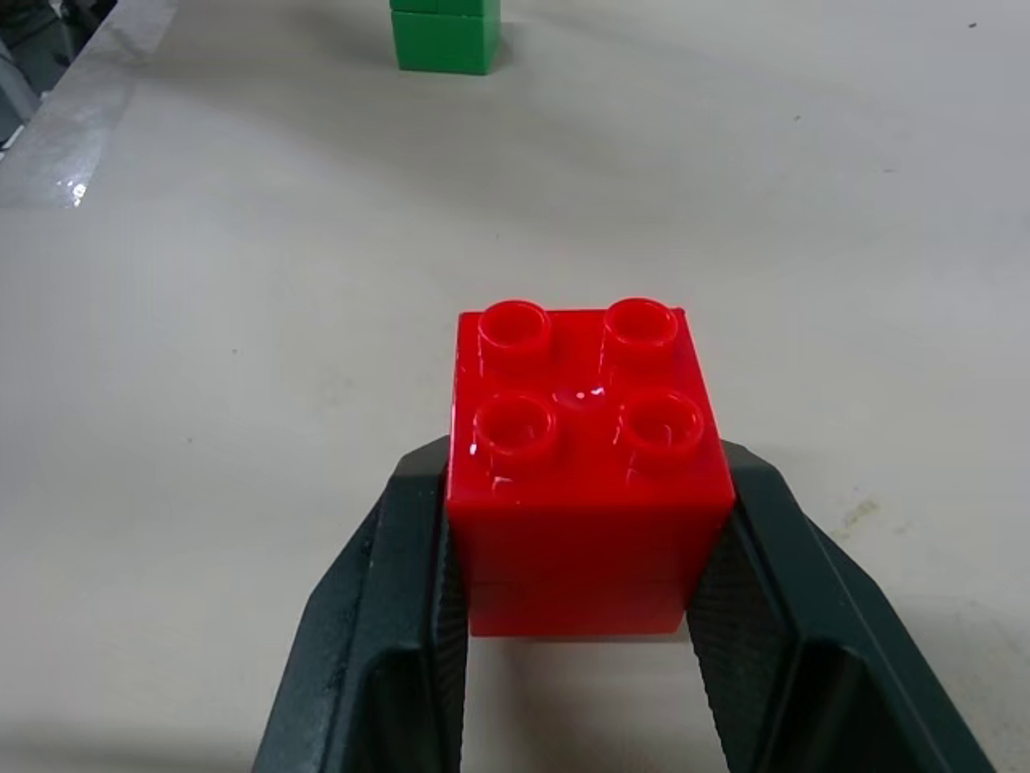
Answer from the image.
Depth estimate for the red cube at pixel [591, 487], please. I need it in cm. Roughly is fine. Answer in JSON.
Answer:
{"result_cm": 7}
longest dimension the red cube at pixel [591, 487]
I need it in cm. Roughly is fine. Answer in JSON.
Answer:
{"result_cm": 4}
To pick up the red cube at pixel [591, 487], how wide is it across? I need it in cm. Roughly is fine. Answer in JSON.
Answer:
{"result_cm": 3}
